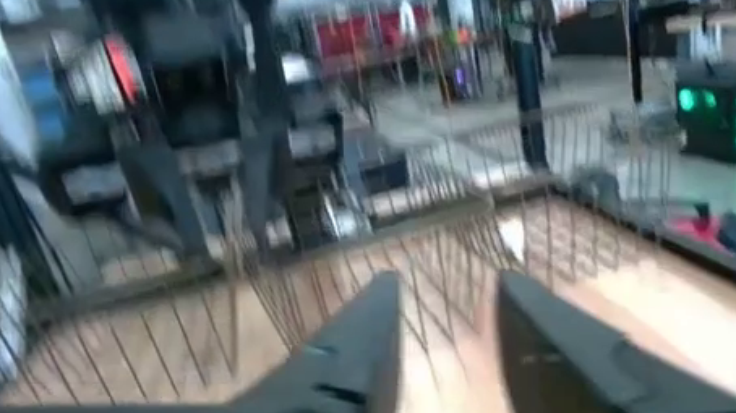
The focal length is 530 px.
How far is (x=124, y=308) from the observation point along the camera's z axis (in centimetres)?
71.9

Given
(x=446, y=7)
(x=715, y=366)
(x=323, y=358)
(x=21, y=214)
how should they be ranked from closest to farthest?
(x=323, y=358) < (x=715, y=366) < (x=21, y=214) < (x=446, y=7)

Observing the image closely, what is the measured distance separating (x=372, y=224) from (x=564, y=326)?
0.70 metres

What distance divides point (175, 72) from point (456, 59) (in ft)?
13.99

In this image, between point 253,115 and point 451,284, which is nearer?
point 253,115

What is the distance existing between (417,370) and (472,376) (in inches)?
1.96

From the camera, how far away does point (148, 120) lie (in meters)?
0.33

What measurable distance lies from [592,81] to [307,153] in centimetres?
389.6

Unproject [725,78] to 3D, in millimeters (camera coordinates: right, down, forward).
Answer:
(2043, -732, 2904)

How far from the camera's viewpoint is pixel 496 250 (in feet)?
2.08

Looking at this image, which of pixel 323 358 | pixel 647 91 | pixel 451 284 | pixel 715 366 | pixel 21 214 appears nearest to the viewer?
pixel 323 358

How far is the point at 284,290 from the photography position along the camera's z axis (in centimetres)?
66.3

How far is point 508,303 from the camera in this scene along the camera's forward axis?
92 millimetres

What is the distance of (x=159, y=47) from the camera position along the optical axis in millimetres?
323

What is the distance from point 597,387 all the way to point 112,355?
636 mm

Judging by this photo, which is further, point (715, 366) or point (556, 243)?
point (556, 243)

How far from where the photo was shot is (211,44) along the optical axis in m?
0.32

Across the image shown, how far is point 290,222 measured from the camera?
0.74 m

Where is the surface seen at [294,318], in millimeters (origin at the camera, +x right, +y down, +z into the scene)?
(-80, 123, 586)

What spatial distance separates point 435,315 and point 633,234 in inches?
10.33

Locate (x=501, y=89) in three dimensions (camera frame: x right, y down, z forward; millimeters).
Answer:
(1122, -975, 4382)

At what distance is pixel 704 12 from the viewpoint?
310.6cm

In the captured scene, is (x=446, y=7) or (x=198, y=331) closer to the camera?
(x=198, y=331)
